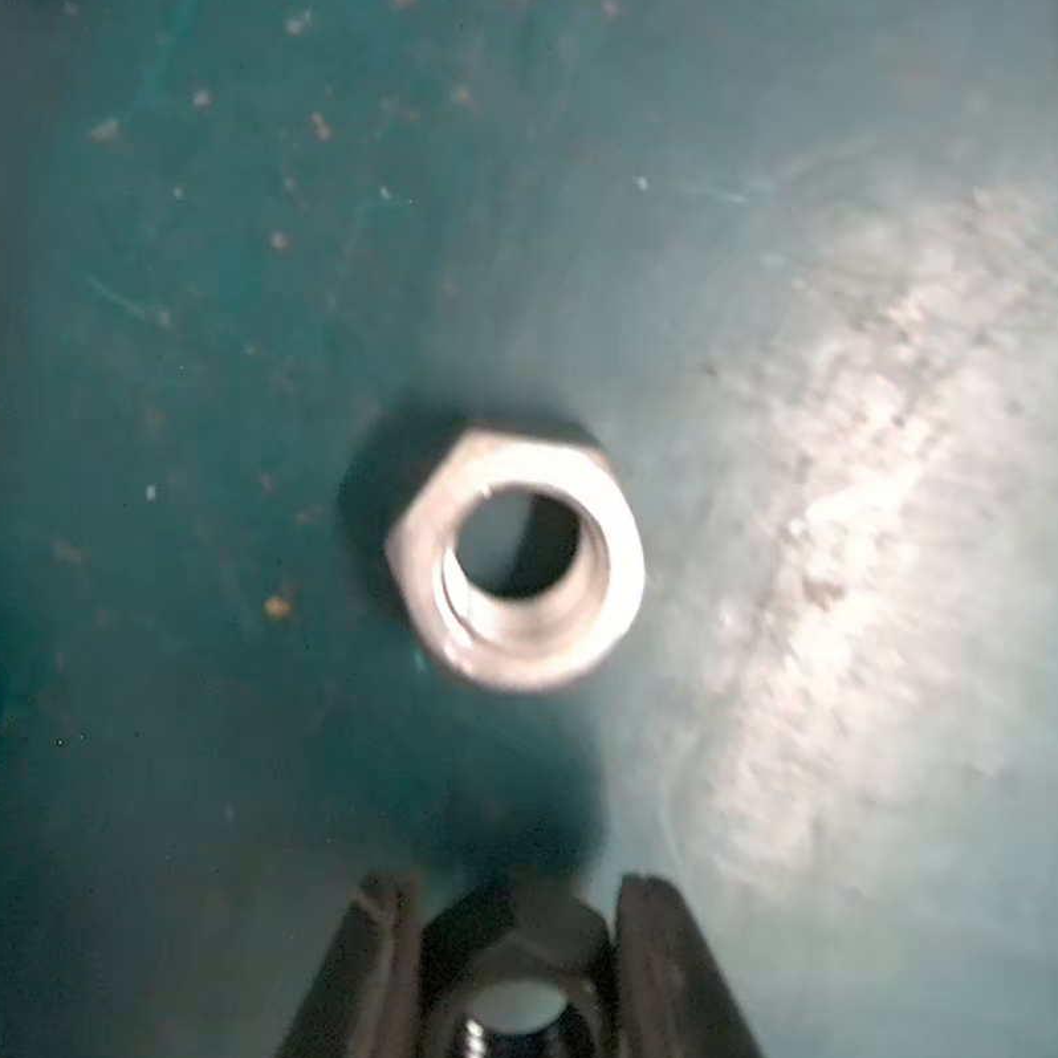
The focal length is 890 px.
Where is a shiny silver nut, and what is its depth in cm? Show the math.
Location: (515, 646)
Endpoints: (462, 435), (573, 679)
Size in pixels = √((573 - 462)² + (679 - 435)²) = 268 px
Actual size ≈ 2.5 cm
Distance from the camera = focal length · actual size / size in pixels = 890 · 2.5 / 268 = 8.3 cm
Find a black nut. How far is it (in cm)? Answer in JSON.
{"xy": [515, 944], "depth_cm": 8.5}
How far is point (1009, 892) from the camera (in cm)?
10.8
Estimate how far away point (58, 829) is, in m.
0.098
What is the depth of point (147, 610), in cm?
9.4
